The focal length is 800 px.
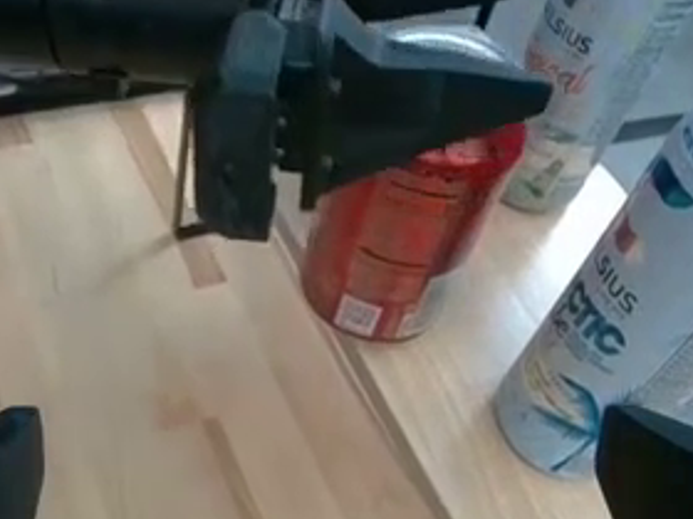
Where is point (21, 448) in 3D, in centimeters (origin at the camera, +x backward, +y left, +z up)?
(-9.3, 3.9, -2.3)

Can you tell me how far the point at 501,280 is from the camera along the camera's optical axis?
0.399 m

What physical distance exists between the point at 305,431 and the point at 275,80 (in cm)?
32.5

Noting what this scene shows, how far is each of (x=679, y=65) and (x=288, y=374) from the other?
2.330 meters

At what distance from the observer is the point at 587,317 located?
0.279 m

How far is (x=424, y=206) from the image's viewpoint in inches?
11.47

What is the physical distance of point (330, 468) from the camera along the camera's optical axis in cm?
47.3

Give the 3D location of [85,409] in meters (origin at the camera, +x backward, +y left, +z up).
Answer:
(-0.460, 0.155, -0.088)

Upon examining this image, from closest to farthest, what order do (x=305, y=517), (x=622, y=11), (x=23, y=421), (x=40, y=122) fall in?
(x=23, y=421) < (x=622, y=11) < (x=305, y=517) < (x=40, y=122)

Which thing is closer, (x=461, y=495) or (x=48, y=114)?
(x=461, y=495)

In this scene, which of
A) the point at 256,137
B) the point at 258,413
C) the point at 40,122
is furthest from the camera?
the point at 40,122

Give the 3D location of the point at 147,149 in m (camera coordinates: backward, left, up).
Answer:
(-0.618, 0.155, 0.085)

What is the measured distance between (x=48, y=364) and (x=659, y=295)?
35.8 centimetres

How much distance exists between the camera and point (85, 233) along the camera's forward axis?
21.64 inches

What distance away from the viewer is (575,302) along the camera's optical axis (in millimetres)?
285

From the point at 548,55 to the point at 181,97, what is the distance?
370 mm

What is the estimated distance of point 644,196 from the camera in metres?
0.253

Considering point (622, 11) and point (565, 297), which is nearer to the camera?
point (565, 297)

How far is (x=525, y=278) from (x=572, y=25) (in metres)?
0.117

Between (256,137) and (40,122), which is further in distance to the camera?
(40,122)

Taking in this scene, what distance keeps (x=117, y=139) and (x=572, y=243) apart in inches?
14.15

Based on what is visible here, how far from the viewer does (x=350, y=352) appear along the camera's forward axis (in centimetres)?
36.0

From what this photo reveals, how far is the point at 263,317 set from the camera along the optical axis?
1.756 ft
